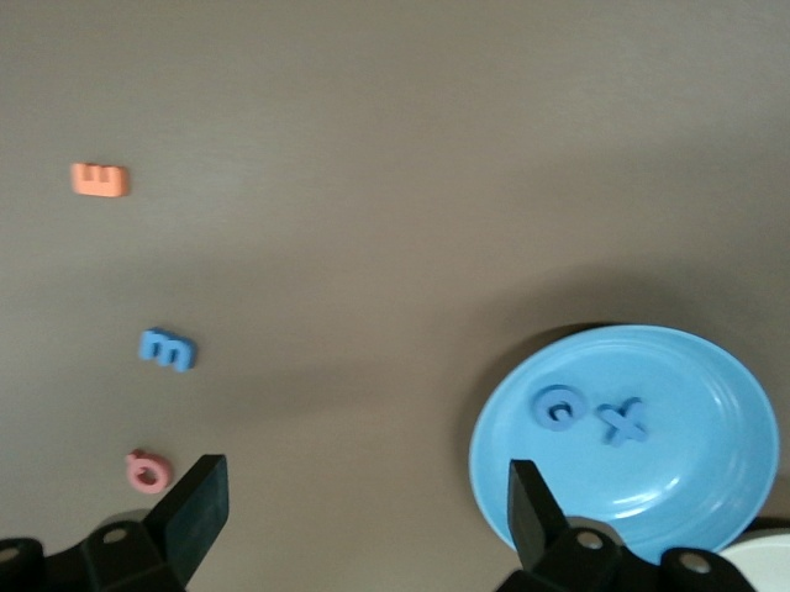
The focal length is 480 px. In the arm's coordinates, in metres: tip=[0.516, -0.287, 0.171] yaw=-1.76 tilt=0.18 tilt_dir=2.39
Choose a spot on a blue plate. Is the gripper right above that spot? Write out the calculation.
Blue plate: pixel (664, 455)
Spot straight below the gripper: (407, 330)
Gap right in the image ≈ 0.182 m
Gap up in the image ≈ -0.092 m
Image right, in the arm's axes = (cos(yaw), sin(yaw)) = (cos(-1.76), sin(-1.76)) = (-0.188, -0.982)
Image up, in the arm's axes = (-sin(yaw), cos(yaw)) = (0.982, -0.188)
Move = gap right · image right + gap up · image up = 0.182 · (-0.188, -0.982) + (-0.092) · (0.982, -0.188) = (-0.125, -0.161) m
Target = tip + move = (0.516, -0.287) + (-0.125, -0.161) = (0.391, -0.448) m
Distance to move = √((-0.125)² + (-0.161)²) = 0.204 m
Lined up (within 0.02 m)? 0.204 ≥ 0.02, so no
